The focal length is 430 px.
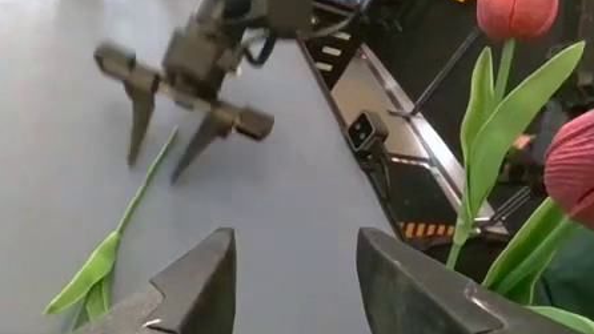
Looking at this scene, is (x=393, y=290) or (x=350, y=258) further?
(x=350, y=258)

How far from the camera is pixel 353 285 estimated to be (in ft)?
1.432

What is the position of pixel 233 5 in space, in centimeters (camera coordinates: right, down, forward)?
(-5.8, -14.6, 38.8)

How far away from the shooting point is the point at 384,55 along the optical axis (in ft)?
10.569

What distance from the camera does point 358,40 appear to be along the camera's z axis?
3.319 ft

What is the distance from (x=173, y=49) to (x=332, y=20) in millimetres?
648

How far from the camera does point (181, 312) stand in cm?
6.4

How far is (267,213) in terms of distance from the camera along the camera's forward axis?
1.488 ft

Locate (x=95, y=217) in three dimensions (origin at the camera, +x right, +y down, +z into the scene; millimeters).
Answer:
(-173, 43, 355)

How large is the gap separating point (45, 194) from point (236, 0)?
237 millimetres

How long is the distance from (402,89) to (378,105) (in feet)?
0.984

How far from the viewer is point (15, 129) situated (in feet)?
1.250

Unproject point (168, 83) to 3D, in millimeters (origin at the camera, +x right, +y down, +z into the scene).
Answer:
(-125, -82, 411)

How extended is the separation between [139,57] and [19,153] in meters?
0.229

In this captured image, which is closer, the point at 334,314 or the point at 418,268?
the point at 418,268

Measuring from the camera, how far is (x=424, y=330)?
0.072 meters

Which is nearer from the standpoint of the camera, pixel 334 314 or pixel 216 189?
pixel 334 314

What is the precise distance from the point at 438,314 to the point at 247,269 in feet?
1.104

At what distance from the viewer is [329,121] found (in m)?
0.645

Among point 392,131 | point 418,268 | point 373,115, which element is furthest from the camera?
point 392,131

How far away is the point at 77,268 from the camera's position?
0.316 m

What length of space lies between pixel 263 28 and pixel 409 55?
283.0 cm

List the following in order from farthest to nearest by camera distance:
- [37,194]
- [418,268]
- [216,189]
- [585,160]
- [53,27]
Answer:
[53,27], [216,189], [37,194], [585,160], [418,268]
